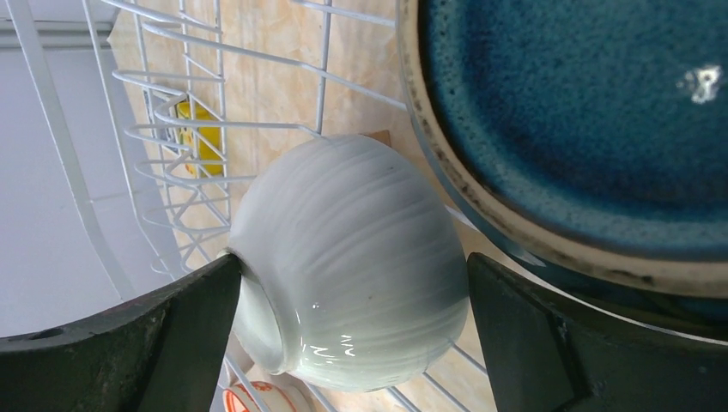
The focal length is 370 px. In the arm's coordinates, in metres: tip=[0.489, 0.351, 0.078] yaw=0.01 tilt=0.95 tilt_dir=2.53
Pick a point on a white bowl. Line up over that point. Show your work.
White bowl: at (352, 306)
Going straight down, the gripper lands at: (354, 259)
Offset right in the picture ≈ 0.020 m
Offset up in the picture ≈ -0.003 m
Picture right, in the arm's axes = (cos(yaw), sin(yaw)) = (cos(0.01), sin(0.01)) = (1.000, 0.010)
Picture up, in the arm's axes = (-sin(yaw), cos(yaw)) = (-0.010, 1.000)
Move = offset right × picture right + offset up × picture up = 0.020 × (1.000, 0.010) + (-0.003) × (-0.010, 1.000) = (0.020, -0.003) m
Target = tip + move = (0.489, 0.351) + (0.020, -0.003) = (0.509, 0.348) m
Distance to move = √(0.020² + (-0.003)²) = 0.02022 m
Lined up before moving (within 0.02 m)? 0.02022 ≥ 0.02, so no
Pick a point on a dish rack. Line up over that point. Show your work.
Dish rack: at (198, 199)
Going straight down, the gripper lands at: (354, 259)
Offset right in the picture ≈ -0.330 m
Offset up in the picture ≈ -0.078 m (as if seen from straight overhead; perspective puts the point's pixel above the landing spot)
Picture right, in the arm's axes = (cos(yaw), sin(yaw)) = (cos(0.01), sin(0.01)) = (1.000, 0.010)
Picture up, in the arm's axes = (-sin(yaw), cos(yaw)) = (-0.010, 1.000)
Move = offset right × picture right + offset up × picture up = -0.330 × (1.000, 0.010) + (-0.078) × (-0.010, 1.000) = (-0.329, -0.081) m
Target = tip + move = (0.489, 0.351) + (-0.329, -0.081) = (0.160, 0.270) m
Distance to move = √((-0.329)² + (-0.081)²) = 0.339 m
Lined up before moving (within 0.02 m)? 0.339 ≥ 0.02, so no
